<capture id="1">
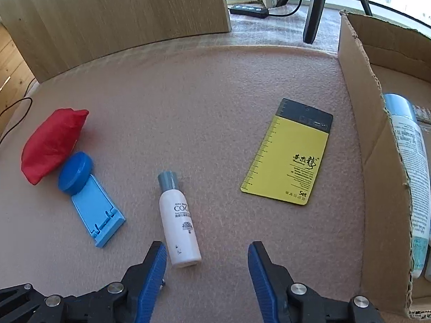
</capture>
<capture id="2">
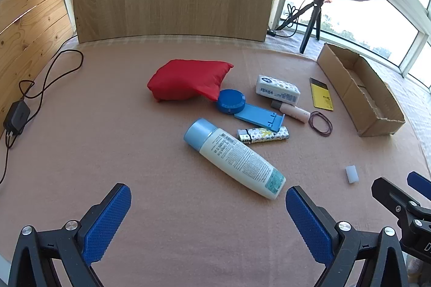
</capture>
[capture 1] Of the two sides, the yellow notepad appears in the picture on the right.
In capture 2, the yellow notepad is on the right.
